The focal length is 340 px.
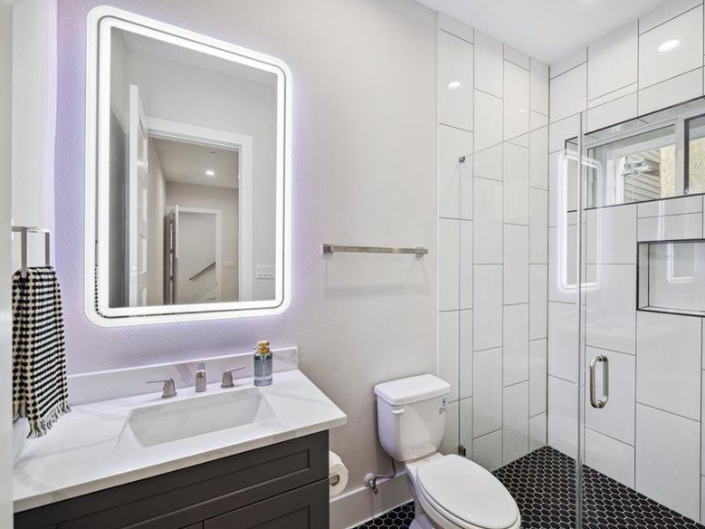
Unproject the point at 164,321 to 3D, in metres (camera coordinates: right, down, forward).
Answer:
(-0.72, 0.22, 1.29)

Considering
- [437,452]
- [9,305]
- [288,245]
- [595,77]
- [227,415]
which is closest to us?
[9,305]

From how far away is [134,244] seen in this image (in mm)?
1282

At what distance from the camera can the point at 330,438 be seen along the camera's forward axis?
1604 mm

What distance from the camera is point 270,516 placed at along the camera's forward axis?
3.17ft

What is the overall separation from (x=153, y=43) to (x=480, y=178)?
1.67 metres

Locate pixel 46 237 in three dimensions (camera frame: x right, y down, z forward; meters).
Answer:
(-0.83, -0.07, 0.93)

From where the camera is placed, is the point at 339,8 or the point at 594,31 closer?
the point at 339,8

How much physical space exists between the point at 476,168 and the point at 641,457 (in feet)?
5.87

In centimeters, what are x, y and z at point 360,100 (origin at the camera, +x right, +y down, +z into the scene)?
(4, -82, 169)

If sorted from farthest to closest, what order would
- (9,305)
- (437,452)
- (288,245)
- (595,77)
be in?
(595,77) > (437,452) > (288,245) > (9,305)

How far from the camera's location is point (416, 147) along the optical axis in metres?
1.86

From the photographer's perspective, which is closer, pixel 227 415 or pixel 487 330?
pixel 227 415

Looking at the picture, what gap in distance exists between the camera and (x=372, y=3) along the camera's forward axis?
5.68ft

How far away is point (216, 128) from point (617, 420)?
2493 millimetres

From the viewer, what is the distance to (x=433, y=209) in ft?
6.29

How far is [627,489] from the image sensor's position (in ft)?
5.79

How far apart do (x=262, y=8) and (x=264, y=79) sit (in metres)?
0.29

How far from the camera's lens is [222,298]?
141cm

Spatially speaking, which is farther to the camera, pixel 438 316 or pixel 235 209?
pixel 438 316

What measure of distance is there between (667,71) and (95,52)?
106 inches

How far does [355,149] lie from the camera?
5.47 feet

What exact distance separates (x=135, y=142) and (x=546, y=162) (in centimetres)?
191
